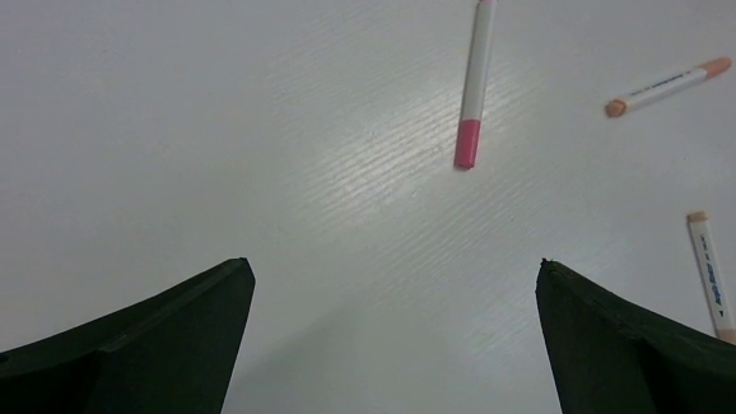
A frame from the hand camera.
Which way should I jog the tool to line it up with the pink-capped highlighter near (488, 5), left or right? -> Right.
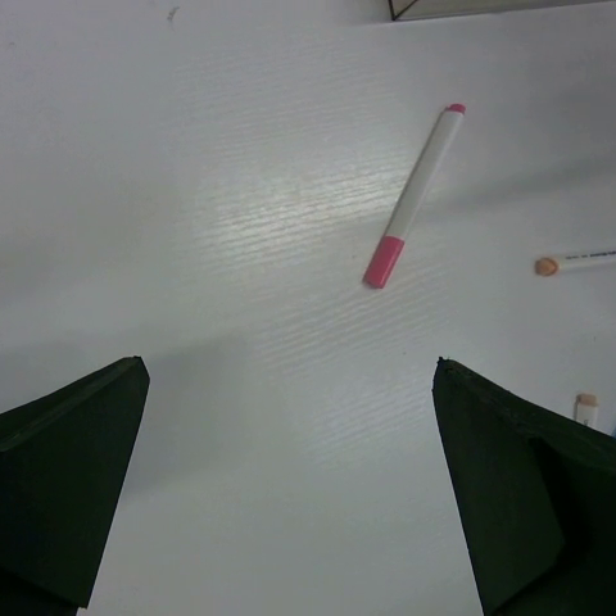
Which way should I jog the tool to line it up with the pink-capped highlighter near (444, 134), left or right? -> Right.
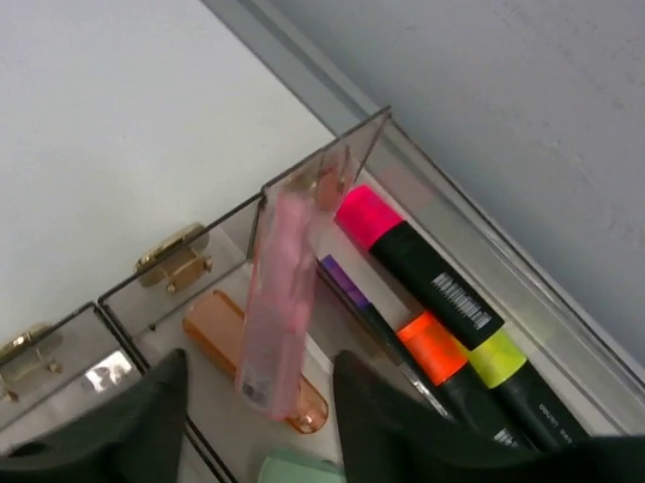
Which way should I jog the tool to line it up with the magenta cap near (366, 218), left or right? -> Right.
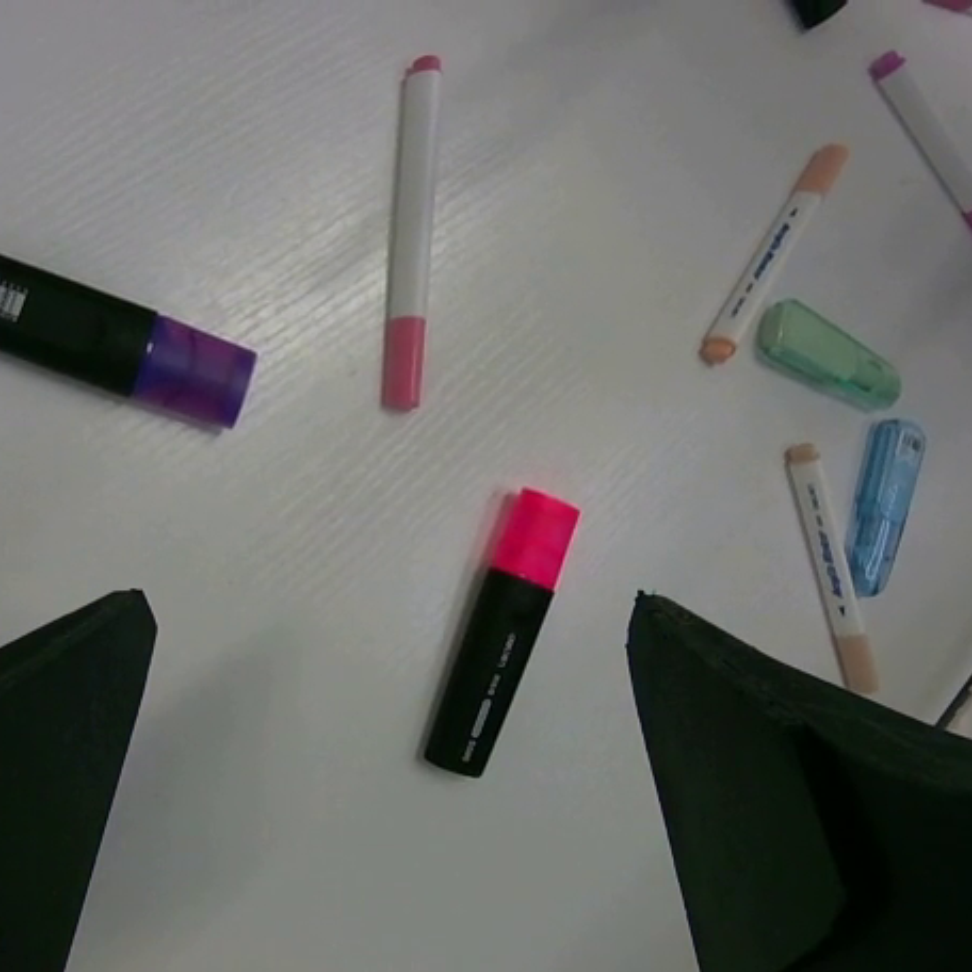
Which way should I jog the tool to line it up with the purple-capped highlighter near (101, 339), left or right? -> Left.
